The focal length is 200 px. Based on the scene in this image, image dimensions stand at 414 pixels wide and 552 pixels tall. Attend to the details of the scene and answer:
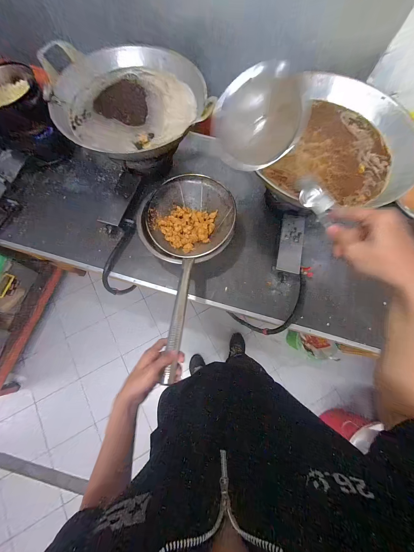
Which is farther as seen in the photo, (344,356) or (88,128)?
(344,356)

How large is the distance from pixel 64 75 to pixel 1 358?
1488 mm

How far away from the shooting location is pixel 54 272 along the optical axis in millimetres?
1422

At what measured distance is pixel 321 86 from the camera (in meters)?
0.72

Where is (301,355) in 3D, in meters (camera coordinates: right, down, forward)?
(0.580, 0.491, 1.262)

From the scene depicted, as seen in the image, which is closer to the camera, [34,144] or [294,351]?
[34,144]

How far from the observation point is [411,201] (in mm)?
941

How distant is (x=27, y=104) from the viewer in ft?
2.65

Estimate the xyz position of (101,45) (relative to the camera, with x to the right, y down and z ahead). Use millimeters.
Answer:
(-382, -830, 738)

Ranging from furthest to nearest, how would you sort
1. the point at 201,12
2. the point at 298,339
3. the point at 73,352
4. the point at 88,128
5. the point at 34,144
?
the point at 73,352
the point at 298,339
the point at 34,144
the point at 201,12
the point at 88,128

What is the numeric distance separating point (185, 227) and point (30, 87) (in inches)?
32.16

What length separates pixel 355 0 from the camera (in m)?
0.66

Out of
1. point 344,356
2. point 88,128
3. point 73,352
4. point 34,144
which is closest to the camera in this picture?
point 88,128

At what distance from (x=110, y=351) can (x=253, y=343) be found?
3.478 ft

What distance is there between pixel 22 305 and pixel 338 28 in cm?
201.8

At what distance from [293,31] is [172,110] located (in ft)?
1.84

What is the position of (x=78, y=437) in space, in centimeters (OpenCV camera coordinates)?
(-86.8, 109.1, 138.5)

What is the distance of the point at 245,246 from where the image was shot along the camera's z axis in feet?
2.64

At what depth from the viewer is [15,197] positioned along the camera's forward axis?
32.22 inches

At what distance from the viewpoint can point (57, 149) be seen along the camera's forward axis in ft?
2.93

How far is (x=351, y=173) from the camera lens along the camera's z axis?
653 millimetres

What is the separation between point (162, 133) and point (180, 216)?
0.895ft

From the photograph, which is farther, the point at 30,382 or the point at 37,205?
the point at 30,382
